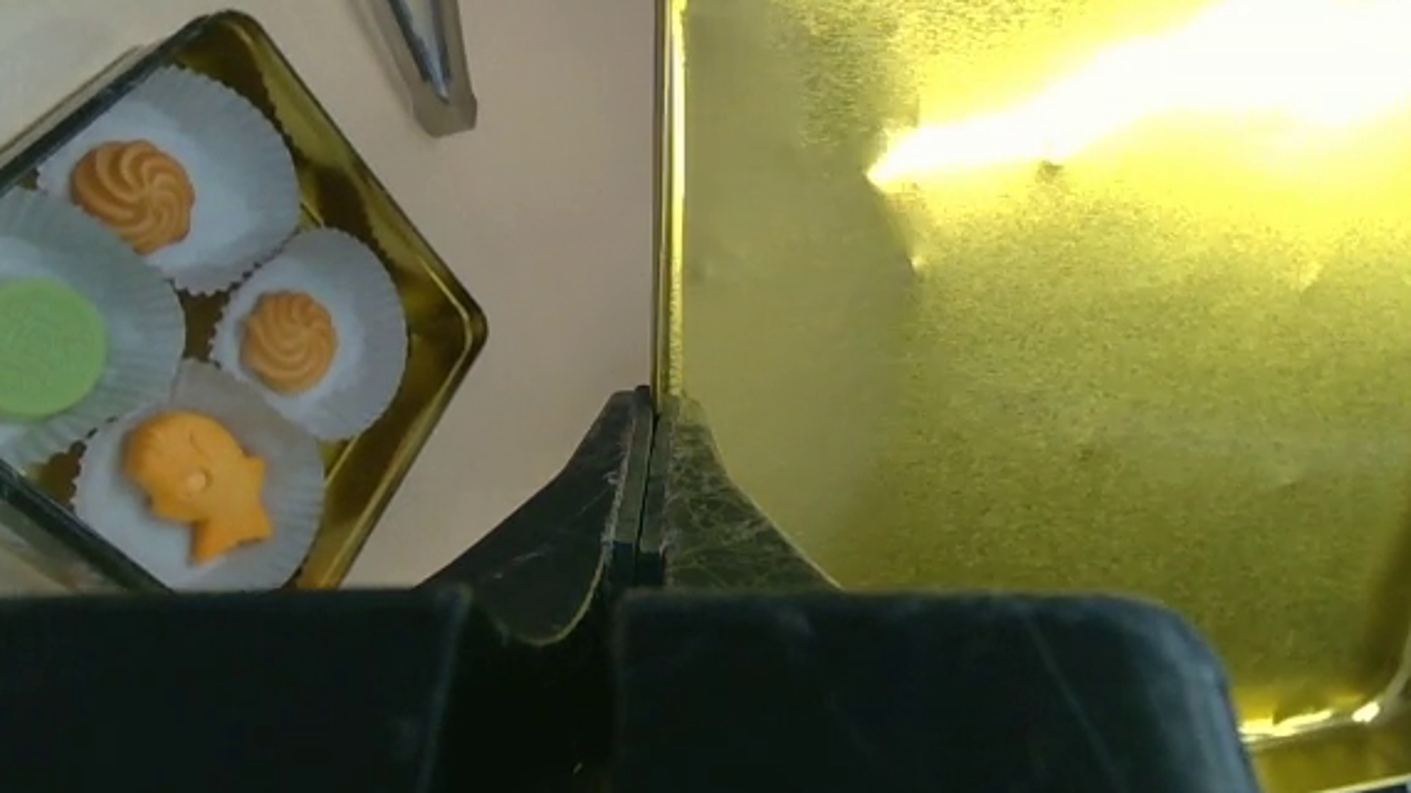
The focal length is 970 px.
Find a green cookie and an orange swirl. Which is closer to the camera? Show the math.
Green cookie: at (28, 342), depth: about 30.0 cm
Orange swirl: at (132, 186), depth: about 33.5 cm
Depths: 30.0 < 33.5
Closer: green cookie
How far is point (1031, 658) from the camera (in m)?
0.032
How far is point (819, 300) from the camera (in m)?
0.148
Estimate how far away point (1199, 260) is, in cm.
15.8
